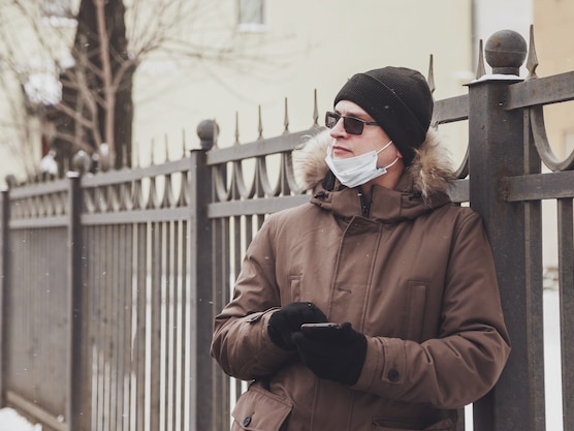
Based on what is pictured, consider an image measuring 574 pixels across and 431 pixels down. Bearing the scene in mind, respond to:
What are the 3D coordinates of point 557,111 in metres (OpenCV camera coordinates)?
(2.45, -0.94, 19.26)

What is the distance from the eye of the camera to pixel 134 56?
30.2 m

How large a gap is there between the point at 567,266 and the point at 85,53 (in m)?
23.0

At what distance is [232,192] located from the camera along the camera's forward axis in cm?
944

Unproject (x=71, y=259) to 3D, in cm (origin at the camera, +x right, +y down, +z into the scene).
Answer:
(-142, 29, 1402)

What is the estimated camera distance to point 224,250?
9.53 meters

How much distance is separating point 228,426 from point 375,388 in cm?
415

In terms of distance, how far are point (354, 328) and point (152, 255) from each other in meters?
5.86

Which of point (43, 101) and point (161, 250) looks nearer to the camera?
point (161, 250)

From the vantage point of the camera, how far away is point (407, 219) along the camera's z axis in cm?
558

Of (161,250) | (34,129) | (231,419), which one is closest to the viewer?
(231,419)

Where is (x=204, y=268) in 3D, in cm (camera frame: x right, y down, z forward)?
(-38, 24, 991)

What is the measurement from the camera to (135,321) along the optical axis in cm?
1173

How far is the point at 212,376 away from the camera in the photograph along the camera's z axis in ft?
32.1

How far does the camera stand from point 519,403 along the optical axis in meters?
5.81

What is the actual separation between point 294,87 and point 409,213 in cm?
3991

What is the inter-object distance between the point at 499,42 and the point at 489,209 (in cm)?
48

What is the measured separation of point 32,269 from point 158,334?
18.8 ft

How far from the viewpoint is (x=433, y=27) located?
47.1 m

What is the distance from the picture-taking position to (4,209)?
18510 millimetres

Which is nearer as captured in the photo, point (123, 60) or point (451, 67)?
point (123, 60)

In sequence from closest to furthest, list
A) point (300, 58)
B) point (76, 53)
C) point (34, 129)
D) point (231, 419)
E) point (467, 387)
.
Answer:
1. point (467, 387)
2. point (231, 419)
3. point (76, 53)
4. point (34, 129)
5. point (300, 58)
